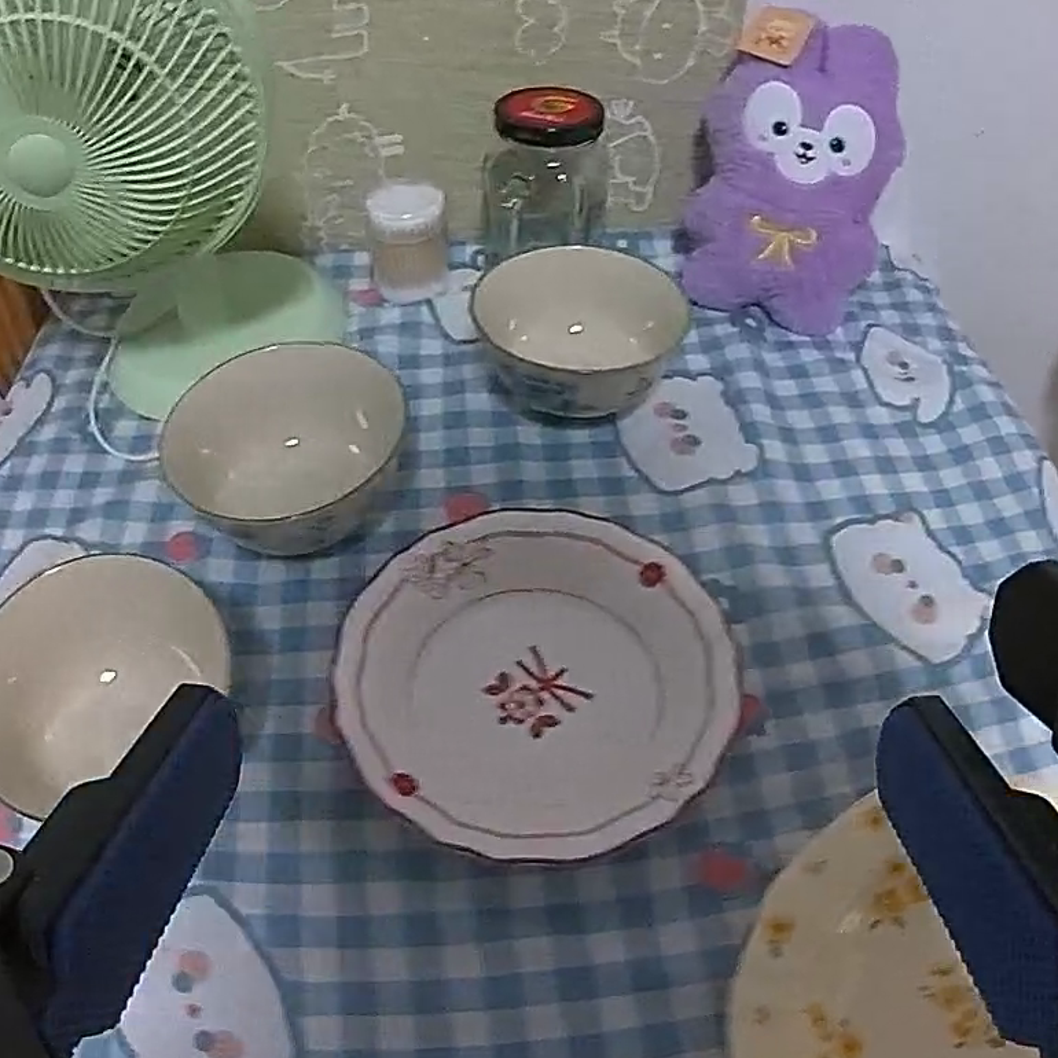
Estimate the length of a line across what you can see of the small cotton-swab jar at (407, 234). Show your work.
Actual size ≈ 8.5 cm
Endpoints: (404, 181), (412, 302)
Apparent size = √((412 - 404)² + (302 - 181)²) = 121 px
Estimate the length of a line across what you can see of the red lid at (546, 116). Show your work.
Actual size ≈ 7.0 cm
Endpoints: (493, 116), (605, 116)
Apparent size = 605 - 493 = 112 px
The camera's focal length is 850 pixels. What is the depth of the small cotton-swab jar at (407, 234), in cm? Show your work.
Depth = focal length · actual size / apparent size = 850 · 8.5 / 121 = 59.7 cm
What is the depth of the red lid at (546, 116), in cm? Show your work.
Depth = focal length · actual size / apparent size = 850 · 7.0 / 112 = 53.1 cm
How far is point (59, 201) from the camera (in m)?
0.333
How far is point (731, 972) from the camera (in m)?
0.290
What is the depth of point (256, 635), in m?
0.395
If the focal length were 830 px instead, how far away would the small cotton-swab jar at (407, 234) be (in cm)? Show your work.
Depth = focal length · actual size / apparent size = 830 · 8.5 / 121 = 58.3 cm
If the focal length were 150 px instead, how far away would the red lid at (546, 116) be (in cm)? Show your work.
Depth = focal length · actual size / apparent size = 150 · 7.0 / 112 = 9.4 cm
